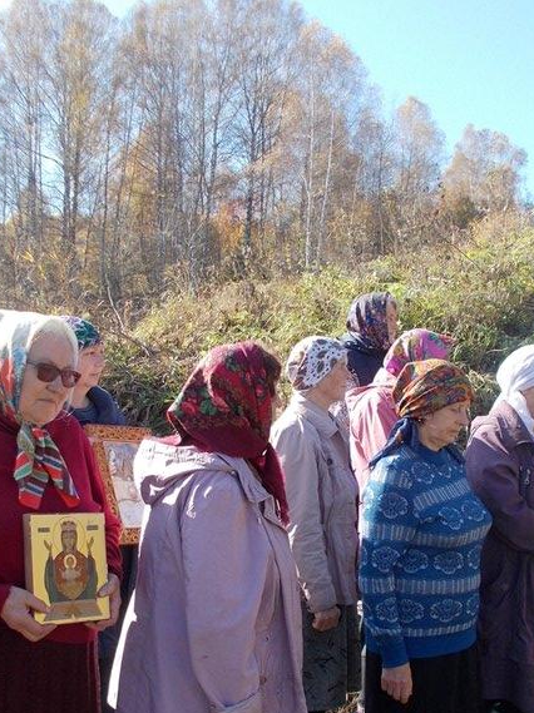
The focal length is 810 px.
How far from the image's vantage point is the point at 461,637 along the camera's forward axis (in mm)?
2816

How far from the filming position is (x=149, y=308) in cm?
1177

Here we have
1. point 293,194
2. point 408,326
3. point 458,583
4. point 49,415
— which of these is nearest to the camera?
point 49,415

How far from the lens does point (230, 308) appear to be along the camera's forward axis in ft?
32.9

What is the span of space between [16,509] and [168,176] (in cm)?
3010

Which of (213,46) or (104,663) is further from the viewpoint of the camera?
(213,46)

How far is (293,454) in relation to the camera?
3309mm

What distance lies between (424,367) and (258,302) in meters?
7.22

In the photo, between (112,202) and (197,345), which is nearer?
(197,345)

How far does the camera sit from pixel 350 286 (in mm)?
9780

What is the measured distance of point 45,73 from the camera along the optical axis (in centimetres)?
3187

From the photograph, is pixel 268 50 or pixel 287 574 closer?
pixel 287 574

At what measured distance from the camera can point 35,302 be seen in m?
11.3

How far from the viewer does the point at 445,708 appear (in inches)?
108

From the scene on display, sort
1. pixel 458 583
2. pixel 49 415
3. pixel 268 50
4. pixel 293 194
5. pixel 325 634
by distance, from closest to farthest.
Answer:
1. pixel 49 415
2. pixel 458 583
3. pixel 325 634
4. pixel 293 194
5. pixel 268 50

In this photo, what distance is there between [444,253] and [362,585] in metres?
7.86

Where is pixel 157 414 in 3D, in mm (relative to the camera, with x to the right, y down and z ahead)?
(-1034, 554, 7734)

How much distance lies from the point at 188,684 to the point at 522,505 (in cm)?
151

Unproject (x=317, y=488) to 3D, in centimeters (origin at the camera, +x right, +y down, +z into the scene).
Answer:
(21, 54, 331)

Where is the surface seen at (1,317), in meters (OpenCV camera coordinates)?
(-0.72, -0.10, 2.26)

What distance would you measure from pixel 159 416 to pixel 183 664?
546 cm

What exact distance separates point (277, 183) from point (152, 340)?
20.8 m

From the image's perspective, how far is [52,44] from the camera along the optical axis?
32072mm
